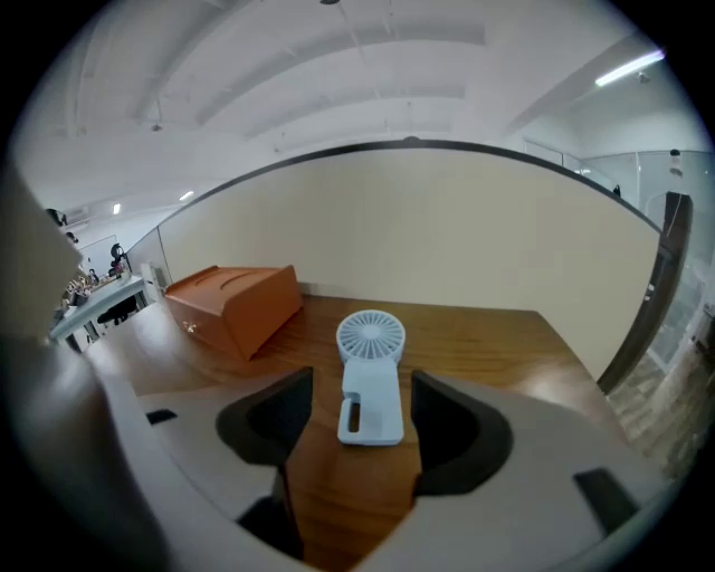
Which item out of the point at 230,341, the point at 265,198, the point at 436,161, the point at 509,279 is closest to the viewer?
the point at 230,341

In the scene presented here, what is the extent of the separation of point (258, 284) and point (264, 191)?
20.7 centimetres

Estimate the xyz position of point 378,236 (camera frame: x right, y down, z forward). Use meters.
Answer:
(0.029, -0.083, 0.264)

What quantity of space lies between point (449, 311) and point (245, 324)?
30.5cm

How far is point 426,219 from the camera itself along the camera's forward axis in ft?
0.773

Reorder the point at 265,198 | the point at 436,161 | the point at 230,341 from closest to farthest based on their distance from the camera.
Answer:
the point at 230,341
the point at 436,161
the point at 265,198

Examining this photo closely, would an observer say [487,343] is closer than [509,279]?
Yes

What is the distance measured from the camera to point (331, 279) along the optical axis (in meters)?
0.318

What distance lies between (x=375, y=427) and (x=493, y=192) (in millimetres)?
316

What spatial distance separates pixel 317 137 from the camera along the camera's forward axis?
0.263 meters

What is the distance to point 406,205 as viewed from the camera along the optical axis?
0.235m

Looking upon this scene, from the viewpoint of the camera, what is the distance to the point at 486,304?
0.851 ft

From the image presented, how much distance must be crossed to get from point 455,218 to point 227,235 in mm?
488

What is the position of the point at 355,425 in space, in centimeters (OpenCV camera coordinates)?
(-0.4, 11.6, 11.9)

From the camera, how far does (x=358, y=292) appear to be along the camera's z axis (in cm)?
31.4

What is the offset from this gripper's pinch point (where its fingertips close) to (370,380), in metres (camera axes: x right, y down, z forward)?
(0.015, 0.023, 0.021)

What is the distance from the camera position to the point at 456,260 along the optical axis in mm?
247

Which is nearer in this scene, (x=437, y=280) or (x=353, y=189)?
(x=353, y=189)

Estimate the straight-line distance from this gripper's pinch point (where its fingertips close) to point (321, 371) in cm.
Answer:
8.6

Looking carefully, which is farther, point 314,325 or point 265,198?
point 265,198

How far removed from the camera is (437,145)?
19.0 centimetres

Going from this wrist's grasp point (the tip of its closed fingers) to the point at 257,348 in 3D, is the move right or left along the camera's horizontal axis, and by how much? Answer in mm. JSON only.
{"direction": "left", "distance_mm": 132}

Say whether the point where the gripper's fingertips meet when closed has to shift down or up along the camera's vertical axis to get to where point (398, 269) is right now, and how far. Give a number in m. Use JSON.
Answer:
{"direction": "up", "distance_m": 0.083}

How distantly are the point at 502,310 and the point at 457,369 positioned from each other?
181 millimetres

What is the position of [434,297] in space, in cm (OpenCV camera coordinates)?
(12.9, 1.8, 28.1)

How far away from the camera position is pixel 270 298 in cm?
22.7

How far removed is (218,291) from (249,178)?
0.238 m
